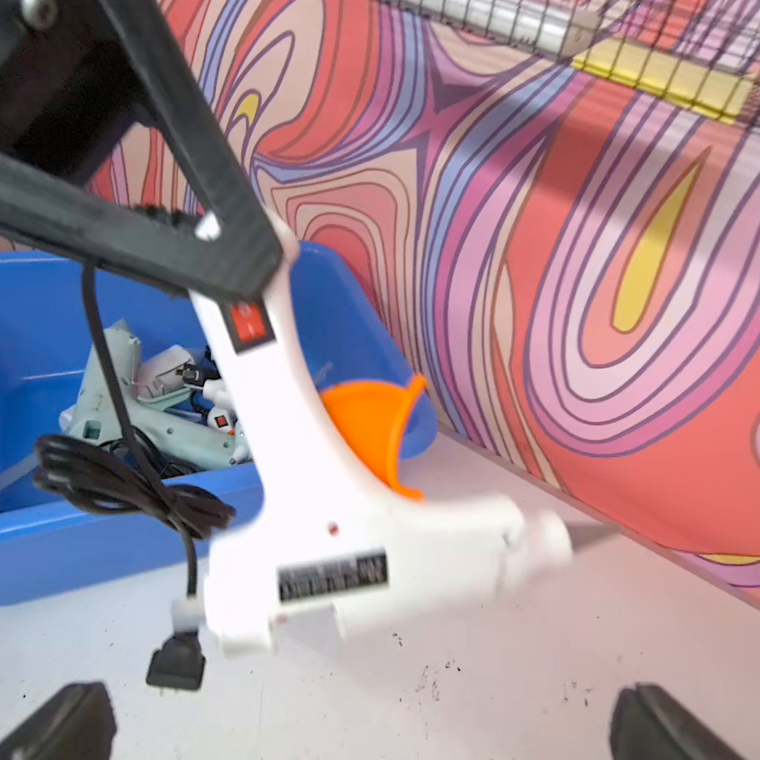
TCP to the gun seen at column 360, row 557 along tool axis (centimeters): 4
